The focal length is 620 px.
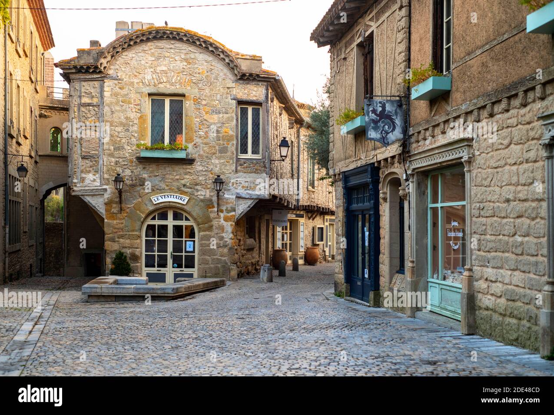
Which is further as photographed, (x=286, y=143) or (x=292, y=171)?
(x=292, y=171)

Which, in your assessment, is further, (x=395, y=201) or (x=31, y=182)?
(x=31, y=182)

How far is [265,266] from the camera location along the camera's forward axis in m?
19.3

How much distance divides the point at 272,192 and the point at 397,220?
7747 millimetres

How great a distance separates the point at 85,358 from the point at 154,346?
3.54 feet

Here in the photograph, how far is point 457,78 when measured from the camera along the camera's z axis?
9085 mm

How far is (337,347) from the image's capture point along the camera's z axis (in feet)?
25.9

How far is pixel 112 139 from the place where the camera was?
60.1 ft

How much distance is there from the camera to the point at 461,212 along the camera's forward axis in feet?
31.0

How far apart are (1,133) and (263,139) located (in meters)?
7.76

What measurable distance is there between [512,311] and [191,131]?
1277cm

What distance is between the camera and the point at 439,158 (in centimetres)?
965

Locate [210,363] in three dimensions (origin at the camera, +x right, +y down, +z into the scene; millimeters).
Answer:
(-757, 1761, 6959)

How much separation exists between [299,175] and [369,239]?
47.5 ft

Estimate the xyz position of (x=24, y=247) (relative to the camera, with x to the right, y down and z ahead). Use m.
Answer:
(-9.30, 1.46, 22.69)

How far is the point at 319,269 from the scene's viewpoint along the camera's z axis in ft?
87.9

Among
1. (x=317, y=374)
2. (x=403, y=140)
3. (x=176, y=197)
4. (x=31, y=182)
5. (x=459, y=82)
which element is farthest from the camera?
(x=31, y=182)

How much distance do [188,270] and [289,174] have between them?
26.4 ft

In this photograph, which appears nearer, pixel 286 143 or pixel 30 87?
pixel 286 143

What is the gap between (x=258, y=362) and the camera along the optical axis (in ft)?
22.7

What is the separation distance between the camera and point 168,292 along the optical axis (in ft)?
46.3

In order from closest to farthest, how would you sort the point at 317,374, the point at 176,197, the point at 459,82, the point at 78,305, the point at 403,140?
the point at 317,374
the point at 459,82
the point at 403,140
the point at 78,305
the point at 176,197

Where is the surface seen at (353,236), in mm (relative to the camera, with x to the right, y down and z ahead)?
(1808, 689, 14455)
